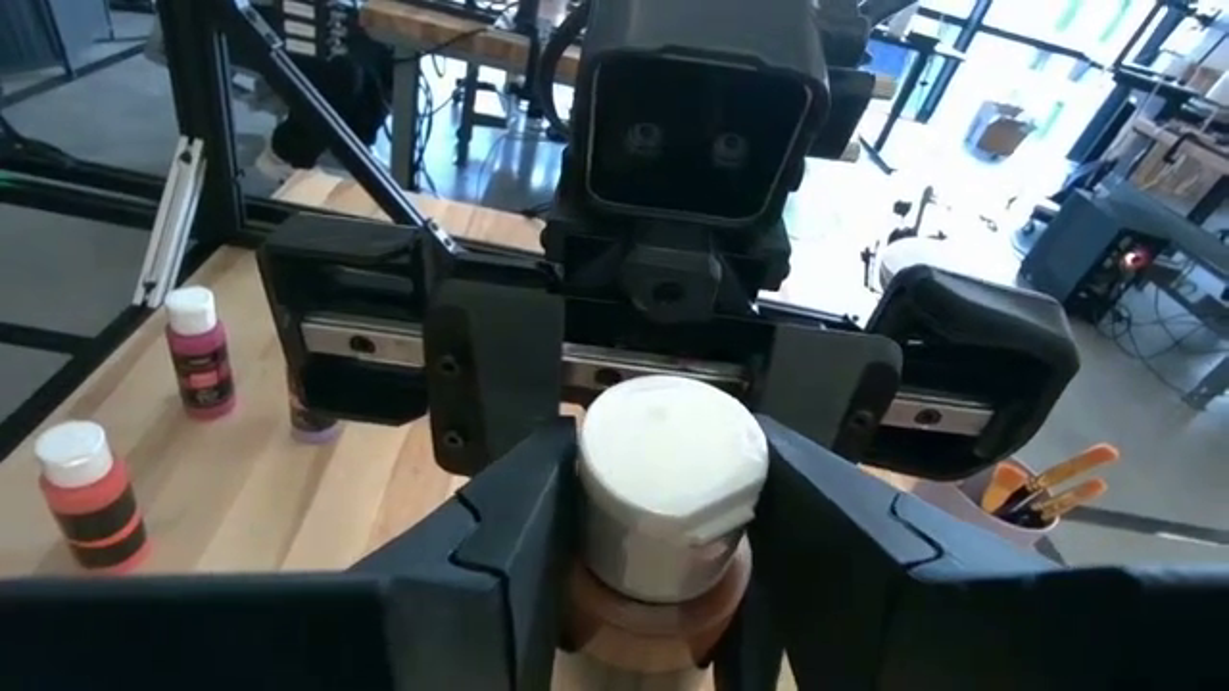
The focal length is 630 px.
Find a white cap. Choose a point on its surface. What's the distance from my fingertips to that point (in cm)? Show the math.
Where the fingertips would meet: at (671, 445), depth ≈ 10.9 cm
White cap: at (70, 448), depth ≈ 30.4 cm
Ahead = object depth - fingertip depth = 30.4 - 10.9 = 19.5 cm
Right of the fingertips ≈ -27.7 cm
Down from the fingertips ≈ 3.6 cm
Distance = sqrt(ahead^2 + right^2 + down^2) = sqrt(19.5^2 + (-27.7)^2 + 3.6^2) = 34.1 cm
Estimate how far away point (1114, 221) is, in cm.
287.9
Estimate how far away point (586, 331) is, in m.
0.154
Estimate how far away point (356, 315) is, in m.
0.154
